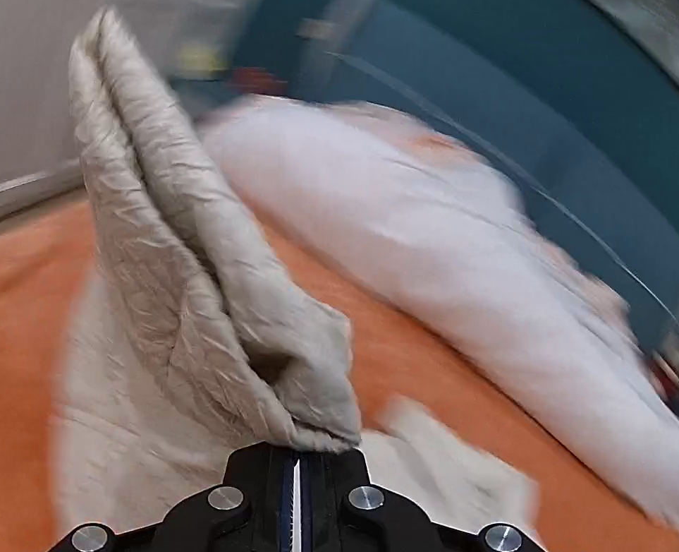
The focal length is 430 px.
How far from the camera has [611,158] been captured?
4.852 ft

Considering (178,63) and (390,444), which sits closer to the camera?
(390,444)

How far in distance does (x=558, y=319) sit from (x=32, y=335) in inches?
33.92

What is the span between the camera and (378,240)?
802 mm

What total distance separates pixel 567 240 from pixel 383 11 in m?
1.110

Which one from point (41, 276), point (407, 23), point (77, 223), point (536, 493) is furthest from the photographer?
point (407, 23)

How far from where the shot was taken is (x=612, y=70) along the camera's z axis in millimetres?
1369

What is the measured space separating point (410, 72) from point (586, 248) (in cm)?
94.8

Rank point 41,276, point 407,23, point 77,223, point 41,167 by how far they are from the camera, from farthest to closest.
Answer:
point 407,23 > point 41,167 > point 77,223 > point 41,276

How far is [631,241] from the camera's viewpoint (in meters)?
1.510

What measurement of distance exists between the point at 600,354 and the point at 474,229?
0.386m

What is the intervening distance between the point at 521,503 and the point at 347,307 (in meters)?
0.422

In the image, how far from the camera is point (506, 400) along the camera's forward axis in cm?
79.7

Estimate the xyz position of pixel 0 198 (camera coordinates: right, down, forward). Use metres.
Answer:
(-1.019, -0.259, 1.021)

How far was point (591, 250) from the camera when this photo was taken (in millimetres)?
1532

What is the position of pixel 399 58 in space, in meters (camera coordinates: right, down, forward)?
(0.234, -0.805, 1.471)

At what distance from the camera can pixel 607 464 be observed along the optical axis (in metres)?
0.748

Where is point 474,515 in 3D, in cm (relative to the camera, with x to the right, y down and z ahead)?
(16.8, 28.3, 45.2)

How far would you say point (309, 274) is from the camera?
2.500 ft

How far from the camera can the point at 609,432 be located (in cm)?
73.8

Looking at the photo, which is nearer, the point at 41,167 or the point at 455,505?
the point at 455,505

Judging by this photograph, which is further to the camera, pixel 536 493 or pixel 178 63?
pixel 178 63

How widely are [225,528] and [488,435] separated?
68.5 centimetres
